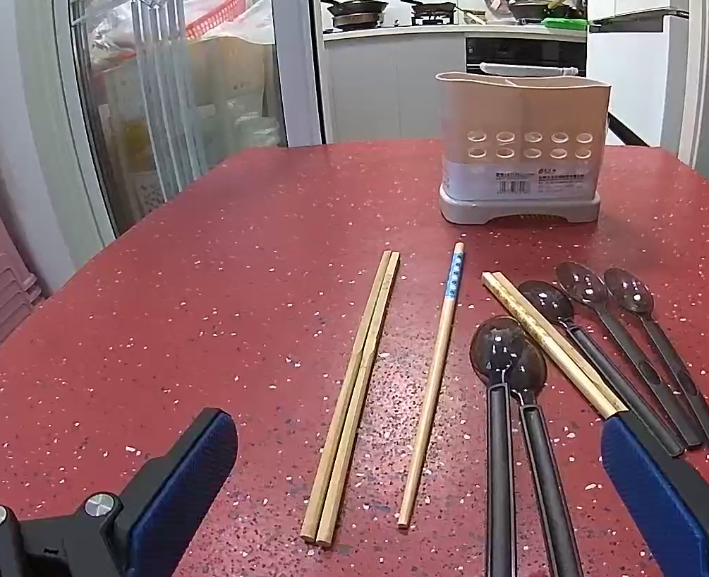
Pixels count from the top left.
<question>Give the depth of the surface at (499, 181) relative to the camera. [centimeters] Just the number.</question>
<answer>36.6</answer>
<question>camera to the surface at (339, 134) distance pls
[centimeters] Just the number.</question>
<answer>224.9</answer>
<question>Please report the distance between the lens and the surface at (433, 75). [centimeters] Just the number.</question>
<answer>191.3</answer>
<question>What's the distance to the surface at (317, 574) from the camera position (centimeters)? Just the number.</question>
<answer>14.5</answer>
<question>The surface at (499, 520) and the surface at (667, 502): which of them is farther from the lens?</question>
<answer>surface at (499, 520)</answer>
